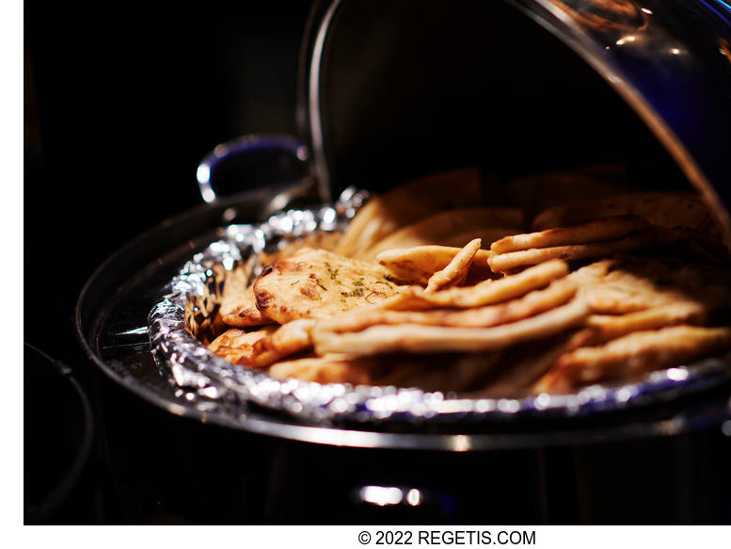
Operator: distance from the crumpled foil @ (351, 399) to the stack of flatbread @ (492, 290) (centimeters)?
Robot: 9.6
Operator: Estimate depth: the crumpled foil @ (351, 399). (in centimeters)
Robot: 53.8
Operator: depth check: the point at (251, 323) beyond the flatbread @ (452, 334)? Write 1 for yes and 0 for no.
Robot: 1
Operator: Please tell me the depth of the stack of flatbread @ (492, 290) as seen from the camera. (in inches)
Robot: 22.2
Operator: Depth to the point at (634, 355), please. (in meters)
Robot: 0.538
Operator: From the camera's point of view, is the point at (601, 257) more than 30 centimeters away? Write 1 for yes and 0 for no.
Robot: 1
